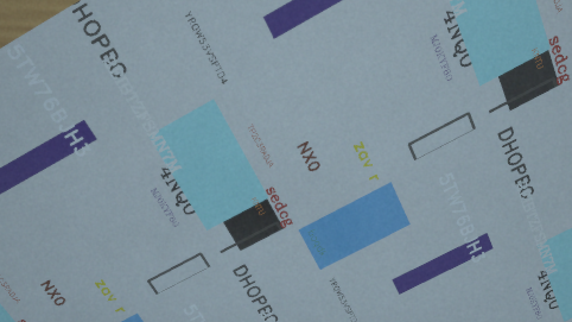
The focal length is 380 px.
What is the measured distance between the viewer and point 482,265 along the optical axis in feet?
0.473

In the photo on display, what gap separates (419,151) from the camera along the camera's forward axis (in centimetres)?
13.1

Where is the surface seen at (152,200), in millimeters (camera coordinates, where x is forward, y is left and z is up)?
(122, 44, -13)

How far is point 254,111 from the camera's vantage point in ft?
0.395

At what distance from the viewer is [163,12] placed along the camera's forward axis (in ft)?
0.363

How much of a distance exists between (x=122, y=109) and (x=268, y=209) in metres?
0.057

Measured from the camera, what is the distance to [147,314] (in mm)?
130

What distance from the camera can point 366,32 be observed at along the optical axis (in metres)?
0.120

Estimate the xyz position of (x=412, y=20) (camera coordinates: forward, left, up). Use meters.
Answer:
(0.122, -0.038, 0.042)

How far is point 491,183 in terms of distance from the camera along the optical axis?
0.450 feet

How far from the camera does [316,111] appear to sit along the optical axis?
0.123m

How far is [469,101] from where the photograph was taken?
0.130 meters

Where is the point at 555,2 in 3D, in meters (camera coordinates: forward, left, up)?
(0.127, -0.082, 0.048)
